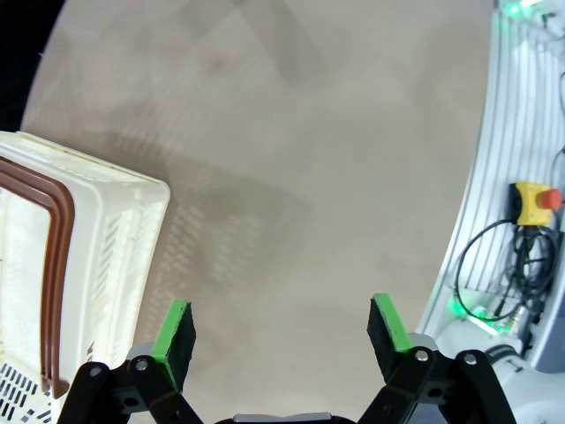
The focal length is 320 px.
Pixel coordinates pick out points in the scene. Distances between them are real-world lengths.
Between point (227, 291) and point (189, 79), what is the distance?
24.9 cm

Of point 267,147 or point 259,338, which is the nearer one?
point 267,147

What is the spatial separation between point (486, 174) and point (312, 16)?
1.364 feet

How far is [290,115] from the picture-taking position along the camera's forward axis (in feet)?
1.124

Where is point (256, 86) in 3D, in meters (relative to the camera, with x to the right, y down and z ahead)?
(-0.027, -0.147, 0.336)

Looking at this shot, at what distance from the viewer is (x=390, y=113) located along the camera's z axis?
34.7 centimetres

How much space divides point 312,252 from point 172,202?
16.8 cm

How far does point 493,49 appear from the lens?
46.8 cm

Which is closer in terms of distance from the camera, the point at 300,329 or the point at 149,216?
the point at 149,216

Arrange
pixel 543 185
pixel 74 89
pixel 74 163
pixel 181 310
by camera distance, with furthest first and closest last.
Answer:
pixel 543 185
pixel 74 89
pixel 74 163
pixel 181 310

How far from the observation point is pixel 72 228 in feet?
0.498

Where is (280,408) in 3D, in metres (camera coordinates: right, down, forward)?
(-0.001, 0.264, 0.390)

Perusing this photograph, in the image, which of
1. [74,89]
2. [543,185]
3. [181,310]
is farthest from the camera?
[543,185]

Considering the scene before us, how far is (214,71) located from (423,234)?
0.314m

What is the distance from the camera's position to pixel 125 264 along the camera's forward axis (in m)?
0.273

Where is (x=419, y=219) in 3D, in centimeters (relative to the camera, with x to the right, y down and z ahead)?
(16.9, 0.2, 36.5)

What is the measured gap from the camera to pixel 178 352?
0.362 ft

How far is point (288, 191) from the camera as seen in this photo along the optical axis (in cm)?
35.3

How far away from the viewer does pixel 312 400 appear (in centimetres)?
39.1

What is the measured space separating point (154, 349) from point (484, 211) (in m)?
0.592

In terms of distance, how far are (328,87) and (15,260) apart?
0.482 m

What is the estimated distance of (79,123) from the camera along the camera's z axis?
0.329 m
